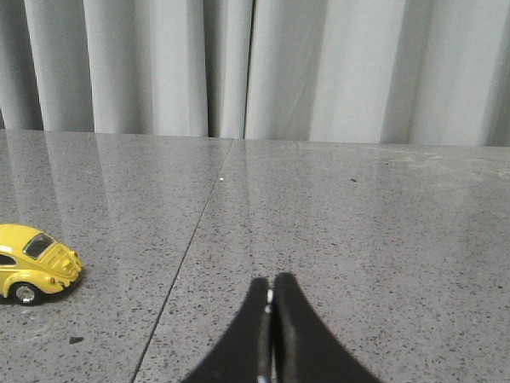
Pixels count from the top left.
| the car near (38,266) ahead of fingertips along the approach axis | 0.139 m |
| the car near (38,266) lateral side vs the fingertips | left |
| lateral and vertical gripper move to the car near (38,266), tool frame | 0.153 m to the left, then 0.069 m down |
